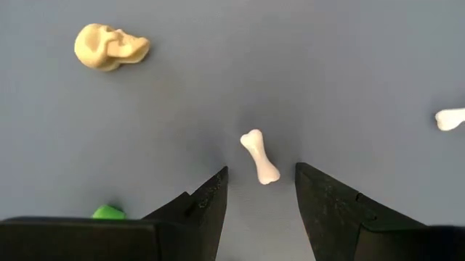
the cream skull, width
Give it in inches.
roughly 0.6 inches

I'd like to know the distance between the white bone at (259, 156) and the cream skull at (110, 47). Give it in inches.
roughly 2.7 inches

